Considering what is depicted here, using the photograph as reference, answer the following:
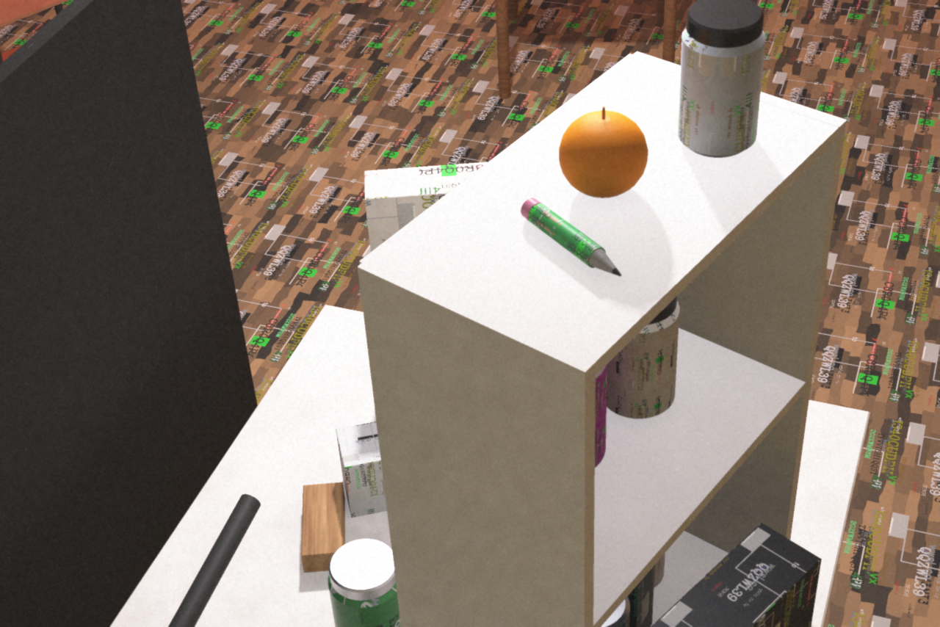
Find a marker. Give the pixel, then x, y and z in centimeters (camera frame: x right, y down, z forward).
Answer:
(567, 236), at (6.8, -5.4, 104.1)

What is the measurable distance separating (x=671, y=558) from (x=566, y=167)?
1.934ft

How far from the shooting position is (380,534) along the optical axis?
62.43 inches

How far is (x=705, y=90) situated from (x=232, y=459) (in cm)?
80.8

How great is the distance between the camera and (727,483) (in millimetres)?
1470

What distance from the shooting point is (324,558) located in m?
1.536

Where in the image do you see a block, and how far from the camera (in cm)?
(322,524), 156.5 cm

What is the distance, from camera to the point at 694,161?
1130 mm

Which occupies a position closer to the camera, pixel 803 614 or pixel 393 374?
pixel 393 374

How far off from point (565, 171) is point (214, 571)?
57.7 cm

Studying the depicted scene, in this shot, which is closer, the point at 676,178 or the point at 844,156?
the point at 676,178

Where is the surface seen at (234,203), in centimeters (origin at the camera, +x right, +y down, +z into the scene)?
(-51.1, -24.0, 323.5)

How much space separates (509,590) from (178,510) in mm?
856

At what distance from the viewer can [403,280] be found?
1033mm

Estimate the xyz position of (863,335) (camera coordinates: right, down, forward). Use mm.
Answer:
(740, 41, 2802)

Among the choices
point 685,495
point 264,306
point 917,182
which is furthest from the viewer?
point 917,182

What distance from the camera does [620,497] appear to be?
1231 mm

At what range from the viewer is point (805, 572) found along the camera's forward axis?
126.2 cm

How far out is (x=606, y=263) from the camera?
3.344ft
